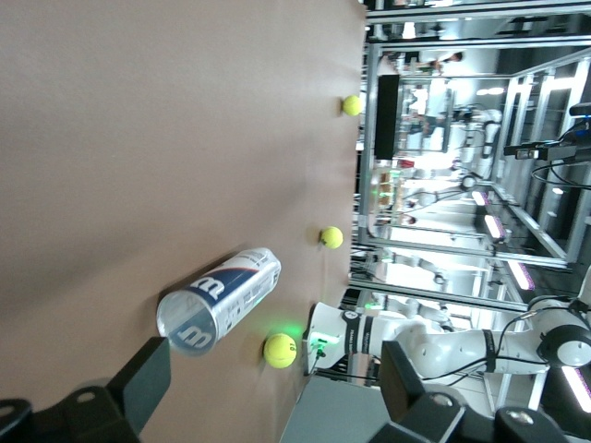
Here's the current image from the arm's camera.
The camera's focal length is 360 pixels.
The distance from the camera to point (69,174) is 27.6 cm.
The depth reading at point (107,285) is 32.5 cm.
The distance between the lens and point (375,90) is 209.0 cm.
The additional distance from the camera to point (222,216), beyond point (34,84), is 26.9 cm.
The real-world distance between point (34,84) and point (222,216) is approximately 29.1 cm.
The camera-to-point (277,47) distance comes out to 63.5 cm.
